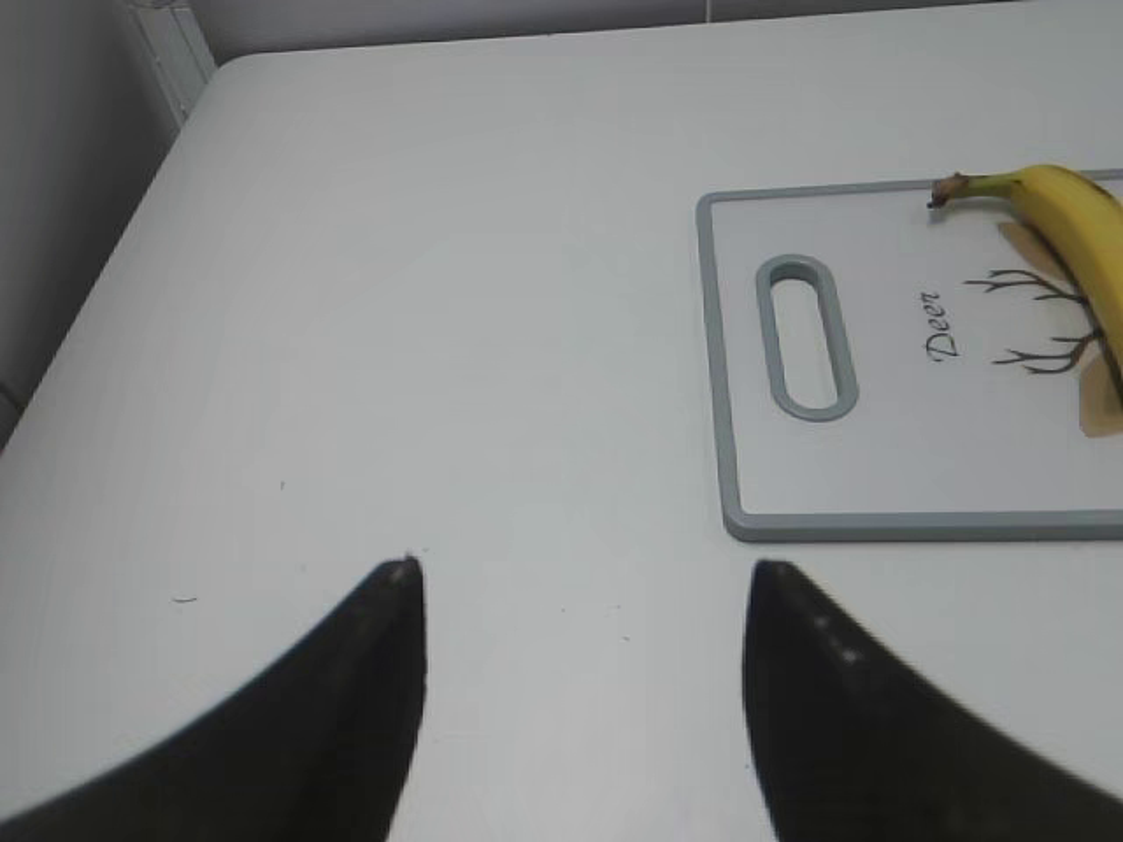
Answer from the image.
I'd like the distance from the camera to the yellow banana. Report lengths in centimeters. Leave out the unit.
42.6
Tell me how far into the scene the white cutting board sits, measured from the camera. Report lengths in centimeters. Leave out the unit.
38.9
